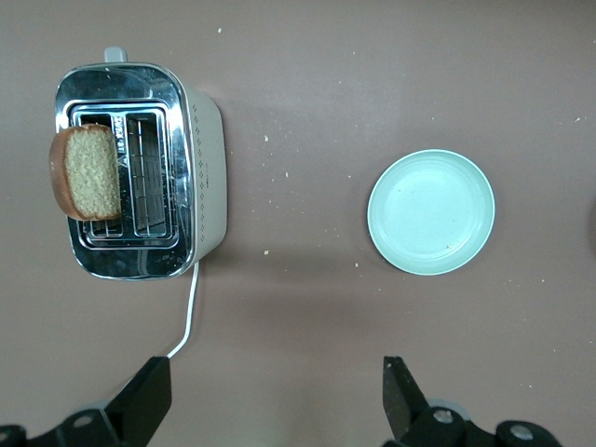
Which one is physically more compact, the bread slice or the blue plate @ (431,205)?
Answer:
The bread slice.
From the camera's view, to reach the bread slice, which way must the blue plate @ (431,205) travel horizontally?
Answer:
Left.
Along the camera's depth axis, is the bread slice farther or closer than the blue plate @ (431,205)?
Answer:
Closer.
